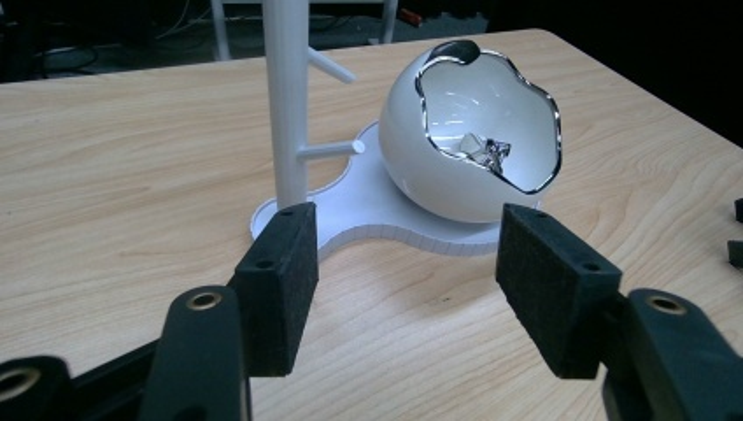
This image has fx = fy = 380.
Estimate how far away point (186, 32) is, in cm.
171.8
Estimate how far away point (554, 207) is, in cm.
34.1
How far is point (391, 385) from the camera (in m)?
0.22
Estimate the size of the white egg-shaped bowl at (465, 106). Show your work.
Physical size ≈ 12.2 cm
Opposite edges: (400, 77), (540, 199)
Size in pixels = √((540 - 400)² + (199 - 77)²) = 186 px
